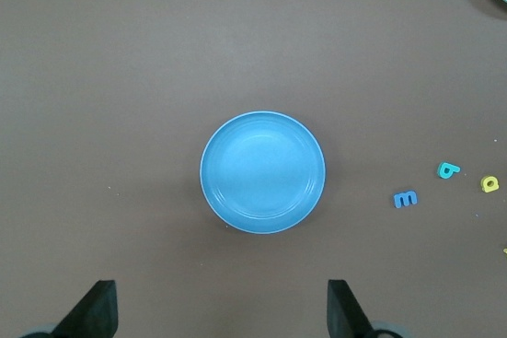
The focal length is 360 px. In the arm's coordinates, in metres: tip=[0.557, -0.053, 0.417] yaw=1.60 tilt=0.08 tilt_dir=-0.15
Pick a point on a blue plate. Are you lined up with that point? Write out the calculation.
Blue plate: pixel (262, 172)
Where the gripper would land: (243, 147)
Gap right in the picture ≈ 0.031 m
Gap up in the picture ≈ -0.042 m
Picture right, in the arm's axes = (cos(yaw), sin(yaw)) = (cos(1.60), sin(1.60)) = (-0.029, 1.000)
Picture up, in the arm's axes = (-sin(yaw), cos(yaw)) = (-1.000, -0.029)
Move = gap right · picture right + gap up · picture up = 0.031 · (-0.029, 1.000) + (-0.042) · (-1.000, -0.029) = (0.041, 0.032) m
Target = tip + move = (0.557, -0.053) + (0.041, 0.032) = (0.598, -0.021) m
Length of the move = √(0.041² + 0.032²) = 0.052 m
Lined up (within 0.02 m)? 0.052 ≥ 0.02, so no
